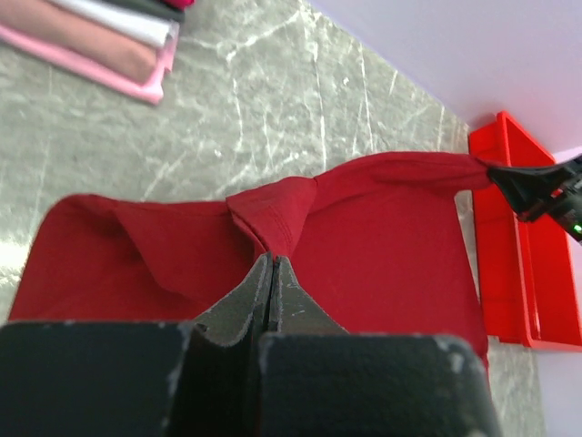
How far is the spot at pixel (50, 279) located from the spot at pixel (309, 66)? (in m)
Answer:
0.386
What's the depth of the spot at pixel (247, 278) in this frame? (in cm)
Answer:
11.3
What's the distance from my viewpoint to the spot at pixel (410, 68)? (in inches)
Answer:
24.1
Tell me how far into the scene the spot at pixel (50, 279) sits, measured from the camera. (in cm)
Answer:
24.9
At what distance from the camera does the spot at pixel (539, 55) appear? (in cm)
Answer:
56.8
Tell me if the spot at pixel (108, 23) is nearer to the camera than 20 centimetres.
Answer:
No.
